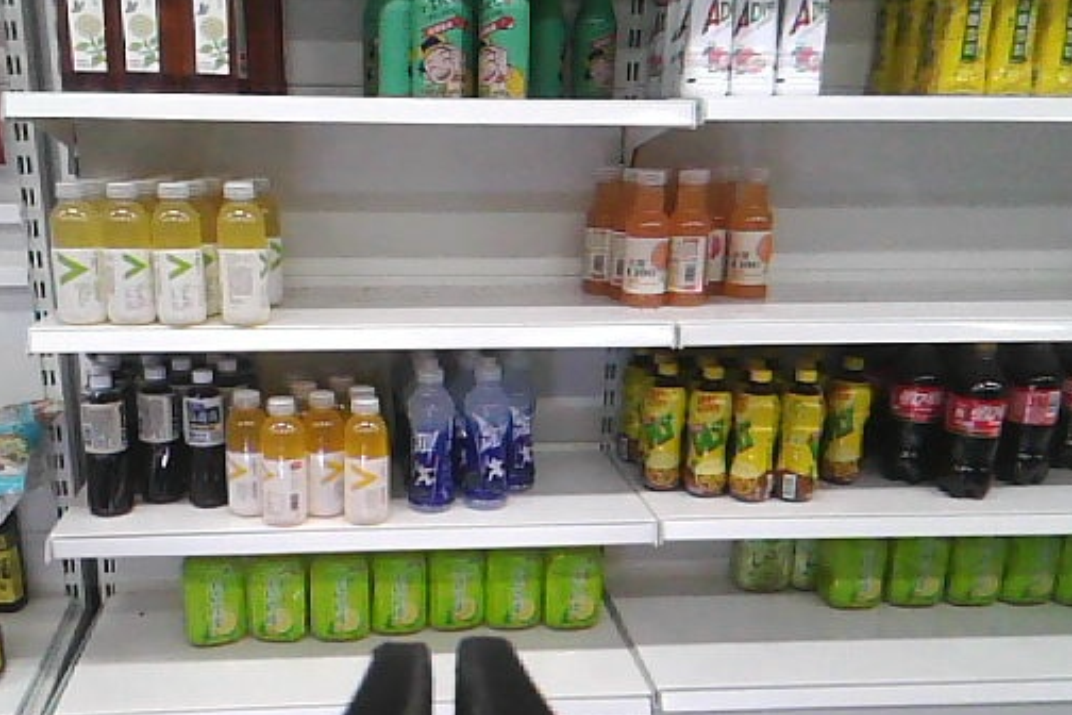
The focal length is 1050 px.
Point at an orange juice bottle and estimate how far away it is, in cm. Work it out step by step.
Location: (751, 218)
Opposite edges: (746, 297), (755, 168)
Size in pixels = sqrt((755 - 746)**2 + (297 - 168)**2) = 129 px
True size ~ 20.0 cm
Distance = focal length * true size / size in pixels = 1050 * 20.0 / 129 = 162.8 cm
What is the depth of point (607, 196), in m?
1.630
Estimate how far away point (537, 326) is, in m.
1.448
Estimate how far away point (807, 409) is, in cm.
158.0
